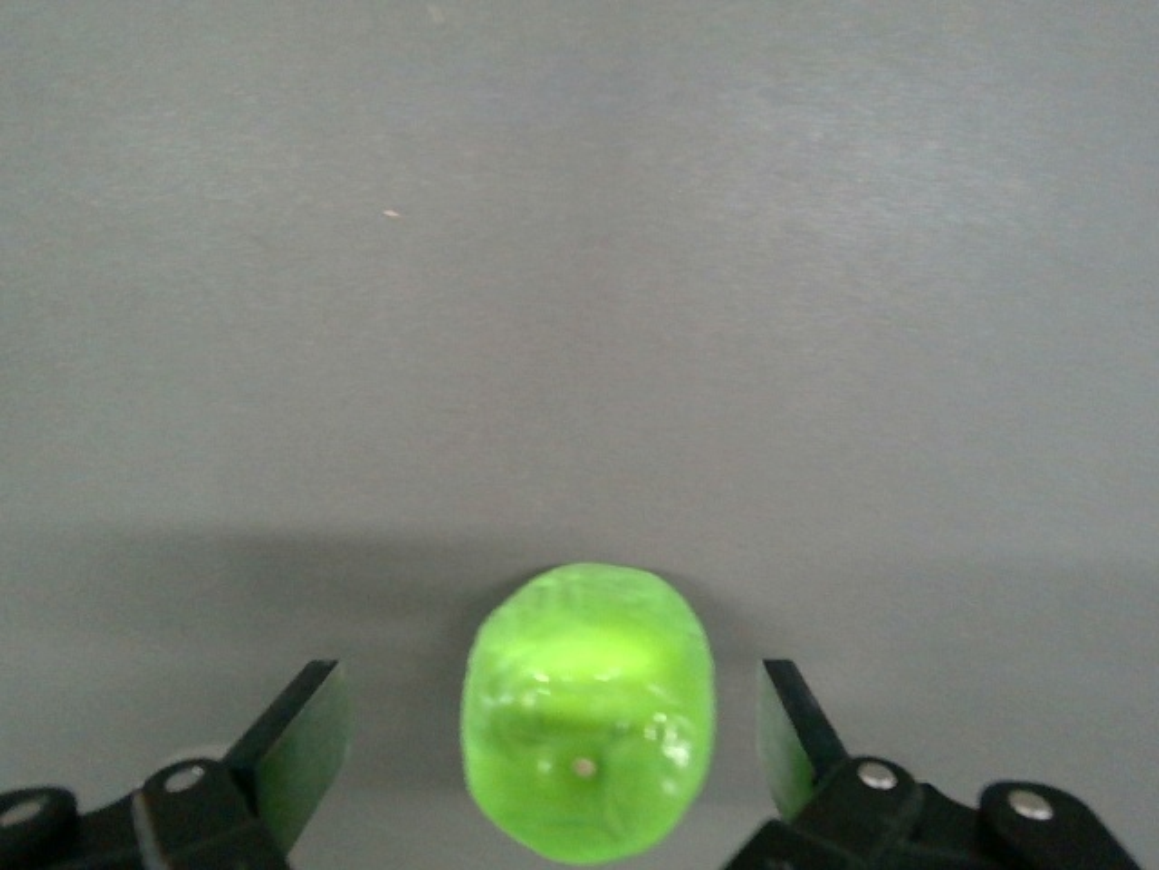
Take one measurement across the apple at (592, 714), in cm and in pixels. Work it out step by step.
Real size ≈ 6.9 cm
Edge pixels: (460, 714), (716, 714)
Size in the image = 716 - 460 = 256 px
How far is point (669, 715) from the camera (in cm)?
17.4
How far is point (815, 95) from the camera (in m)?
0.225
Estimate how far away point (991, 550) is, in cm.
23.7
